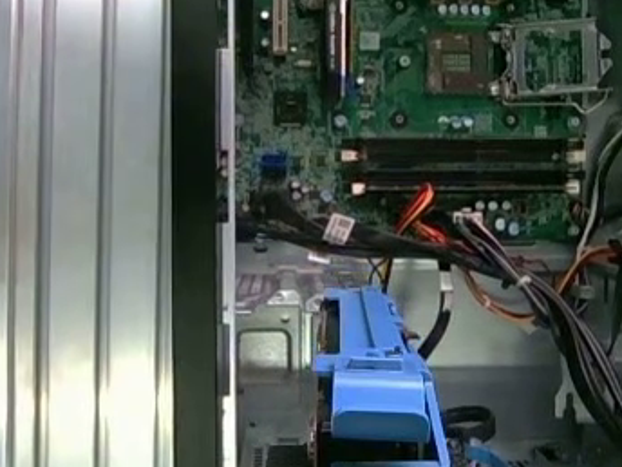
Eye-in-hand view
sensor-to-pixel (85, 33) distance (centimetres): 47
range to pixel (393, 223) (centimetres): 46
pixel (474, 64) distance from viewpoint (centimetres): 46
